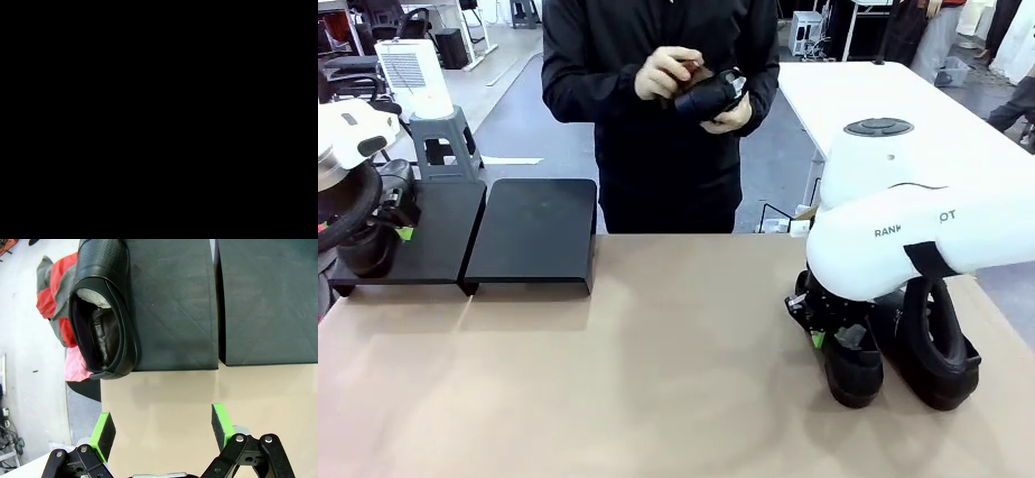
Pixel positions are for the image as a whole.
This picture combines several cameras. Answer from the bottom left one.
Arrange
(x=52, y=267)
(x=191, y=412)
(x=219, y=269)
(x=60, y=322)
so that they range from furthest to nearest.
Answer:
(x=60, y=322), (x=52, y=267), (x=191, y=412), (x=219, y=269)

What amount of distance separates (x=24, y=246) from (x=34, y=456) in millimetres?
2902

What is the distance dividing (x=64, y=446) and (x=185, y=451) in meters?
1.556

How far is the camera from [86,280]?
180mm

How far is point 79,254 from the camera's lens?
0.703 ft

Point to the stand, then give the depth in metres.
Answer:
(174, 314), 0.266 metres

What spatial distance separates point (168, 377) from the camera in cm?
34.6

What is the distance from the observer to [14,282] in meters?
1.703

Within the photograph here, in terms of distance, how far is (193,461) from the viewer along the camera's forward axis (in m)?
0.329

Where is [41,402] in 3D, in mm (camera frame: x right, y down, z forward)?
(-1184, 408, 1482)

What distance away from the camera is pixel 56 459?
0.257ft

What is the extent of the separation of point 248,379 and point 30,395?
196.1 centimetres

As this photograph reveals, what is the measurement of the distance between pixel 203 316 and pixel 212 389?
0.142 metres

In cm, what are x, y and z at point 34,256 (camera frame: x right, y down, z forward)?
(-164.9, -137.4, 164.9)

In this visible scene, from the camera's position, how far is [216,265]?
24.6cm

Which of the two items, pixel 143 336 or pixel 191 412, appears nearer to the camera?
pixel 143 336

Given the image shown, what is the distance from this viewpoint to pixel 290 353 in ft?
0.802

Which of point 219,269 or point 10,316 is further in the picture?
point 10,316
